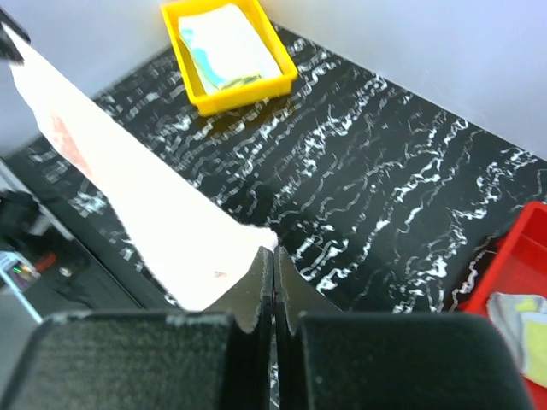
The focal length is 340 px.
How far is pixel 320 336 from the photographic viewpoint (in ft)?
0.12

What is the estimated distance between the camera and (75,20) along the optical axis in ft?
2.38

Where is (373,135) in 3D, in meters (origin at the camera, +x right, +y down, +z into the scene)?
(0.211, -0.161, 0.734)

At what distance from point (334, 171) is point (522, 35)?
15.57 inches

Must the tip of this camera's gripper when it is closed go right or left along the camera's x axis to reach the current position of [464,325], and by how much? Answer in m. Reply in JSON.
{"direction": "right", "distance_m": 0.021}

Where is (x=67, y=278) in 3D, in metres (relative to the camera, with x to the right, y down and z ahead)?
(-0.374, 0.126, 0.593)

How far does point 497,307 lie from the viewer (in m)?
0.54

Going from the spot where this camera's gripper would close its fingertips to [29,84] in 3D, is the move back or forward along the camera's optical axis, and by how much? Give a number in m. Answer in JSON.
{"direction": "forward", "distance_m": 0.051}

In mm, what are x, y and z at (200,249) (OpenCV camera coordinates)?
(-39, 21, 172)

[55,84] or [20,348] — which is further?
[55,84]

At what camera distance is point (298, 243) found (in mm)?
620

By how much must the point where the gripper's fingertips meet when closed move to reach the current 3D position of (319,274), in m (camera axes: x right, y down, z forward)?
(0.077, 0.097, 0.443)

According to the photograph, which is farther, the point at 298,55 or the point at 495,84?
the point at 298,55

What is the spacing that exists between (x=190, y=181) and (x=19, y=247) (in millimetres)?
309

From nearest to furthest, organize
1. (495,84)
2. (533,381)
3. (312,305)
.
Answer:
(312,305), (533,381), (495,84)

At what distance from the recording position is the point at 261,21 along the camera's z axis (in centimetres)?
84.9

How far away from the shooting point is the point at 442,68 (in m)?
0.70

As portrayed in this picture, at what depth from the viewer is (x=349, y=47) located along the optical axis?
824mm

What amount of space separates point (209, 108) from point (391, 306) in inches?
21.72

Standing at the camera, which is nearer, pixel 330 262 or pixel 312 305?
pixel 312 305

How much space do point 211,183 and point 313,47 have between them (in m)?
0.48

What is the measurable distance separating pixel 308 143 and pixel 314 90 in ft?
0.53

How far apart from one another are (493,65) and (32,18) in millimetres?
912

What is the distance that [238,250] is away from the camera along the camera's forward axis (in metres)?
0.16

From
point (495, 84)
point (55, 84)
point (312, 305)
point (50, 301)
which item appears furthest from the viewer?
point (495, 84)

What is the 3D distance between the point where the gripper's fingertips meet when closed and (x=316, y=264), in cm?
46.5

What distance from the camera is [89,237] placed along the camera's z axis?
2.090 ft
